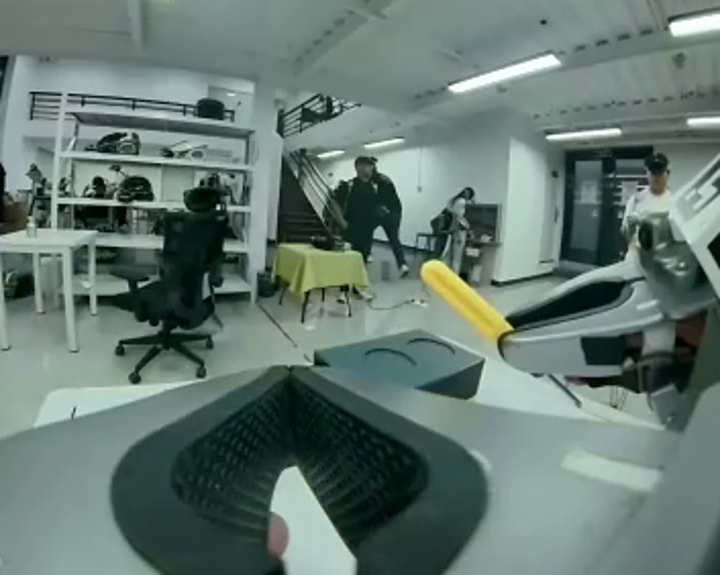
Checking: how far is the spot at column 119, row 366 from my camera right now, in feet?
5.2 feet
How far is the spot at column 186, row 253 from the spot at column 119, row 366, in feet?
2.9 feet
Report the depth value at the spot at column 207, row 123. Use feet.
7.5 feet
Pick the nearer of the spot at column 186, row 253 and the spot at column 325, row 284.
the spot at column 186, row 253
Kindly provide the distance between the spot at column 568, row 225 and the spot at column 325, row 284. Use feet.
19.0 feet
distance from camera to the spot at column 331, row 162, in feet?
19.7 feet
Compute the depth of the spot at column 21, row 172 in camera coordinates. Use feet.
13.4 feet
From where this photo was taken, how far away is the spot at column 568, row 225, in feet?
19.7 feet
